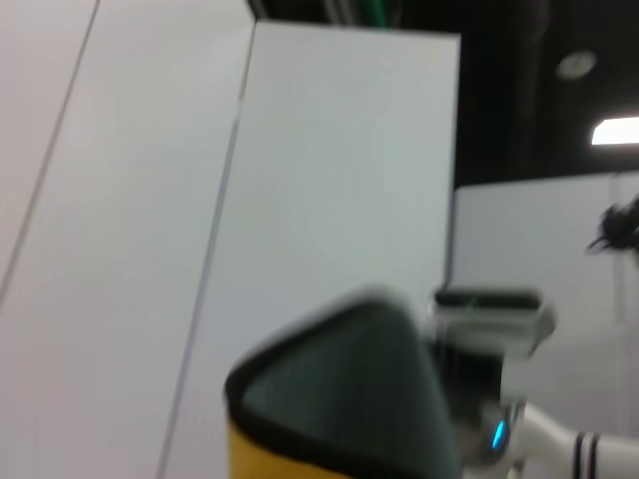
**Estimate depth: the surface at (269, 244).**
Depth: 104.3 centimeters.

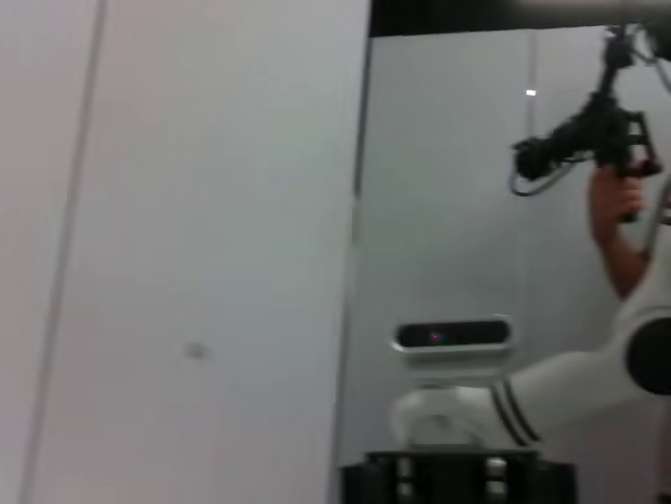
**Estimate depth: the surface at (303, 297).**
Depth: 93.3 centimeters.

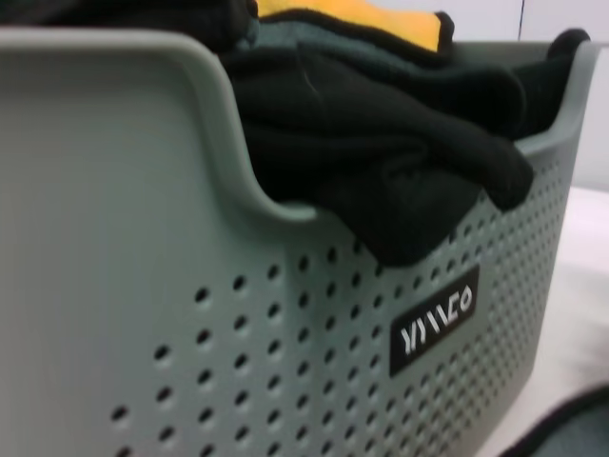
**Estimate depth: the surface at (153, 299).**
Depth: 15.7 centimeters.

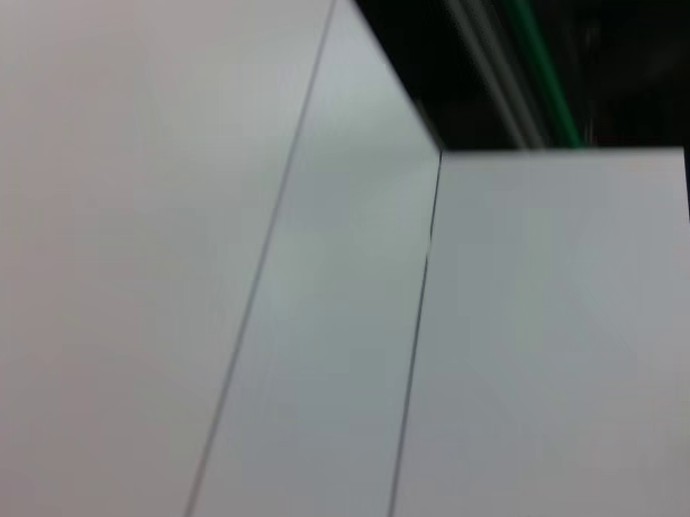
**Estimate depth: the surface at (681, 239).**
Depth: 109.2 centimeters.

